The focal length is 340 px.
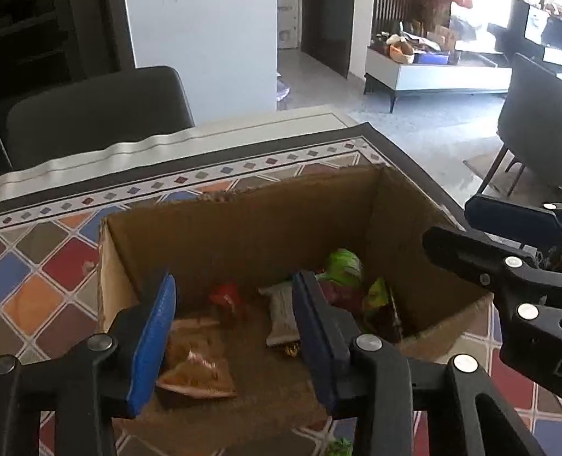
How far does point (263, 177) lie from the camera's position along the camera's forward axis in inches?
19.44

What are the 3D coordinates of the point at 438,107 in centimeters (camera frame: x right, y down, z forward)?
(133.2, -94.3, 244.0)

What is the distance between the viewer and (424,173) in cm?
51.4

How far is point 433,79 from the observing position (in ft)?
7.13

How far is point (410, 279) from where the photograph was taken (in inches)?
10.97

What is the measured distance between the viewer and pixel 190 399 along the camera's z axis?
259 mm

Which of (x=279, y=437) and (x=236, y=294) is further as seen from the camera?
(x=236, y=294)

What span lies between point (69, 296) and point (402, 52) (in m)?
2.37

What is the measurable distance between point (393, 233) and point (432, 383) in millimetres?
229

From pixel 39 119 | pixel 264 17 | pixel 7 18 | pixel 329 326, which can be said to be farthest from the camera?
pixel 7 18

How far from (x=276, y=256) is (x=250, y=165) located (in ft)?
0.83

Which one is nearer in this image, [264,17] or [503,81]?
[264,17]

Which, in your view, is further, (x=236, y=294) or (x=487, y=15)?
(x=487, y=15)

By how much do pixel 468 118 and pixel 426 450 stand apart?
277.4 cm

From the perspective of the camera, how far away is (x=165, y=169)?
0.50 meters

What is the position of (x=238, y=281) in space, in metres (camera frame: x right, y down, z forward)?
(-0.039, 0.050, 0.306)

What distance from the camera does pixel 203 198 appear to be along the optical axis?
0.759 feet

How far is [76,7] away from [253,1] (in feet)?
2.47

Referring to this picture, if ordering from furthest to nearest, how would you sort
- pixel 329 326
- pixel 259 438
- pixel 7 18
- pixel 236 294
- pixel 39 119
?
pixel 7 18
pixel 39 119
pixel 236 294
pixel 259 438
pixel 329 326

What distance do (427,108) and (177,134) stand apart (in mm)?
2401

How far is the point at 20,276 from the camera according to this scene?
0.33 m

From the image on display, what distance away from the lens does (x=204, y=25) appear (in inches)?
43.30

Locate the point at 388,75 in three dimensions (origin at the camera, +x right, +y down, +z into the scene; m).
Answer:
(0.797, -1.052, 2.134)
